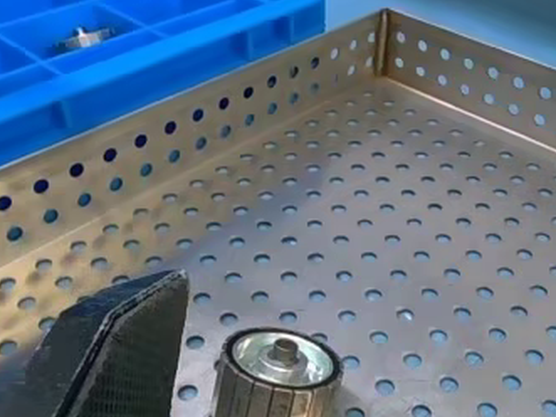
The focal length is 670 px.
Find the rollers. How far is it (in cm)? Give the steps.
Pixel: (278, 387)
Edges: (215, 381), (332, 403)
Size in the image = sqrt((332 - 215)^2 + (403 - 381)^2) = 119 px
Real size: about 3.4 cm
Distance = focal length * real size / size in the image = 670 * 3.4 / 119 = 19.1 cm
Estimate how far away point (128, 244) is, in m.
0.26
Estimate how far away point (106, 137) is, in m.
0.26
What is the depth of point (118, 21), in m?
0.34
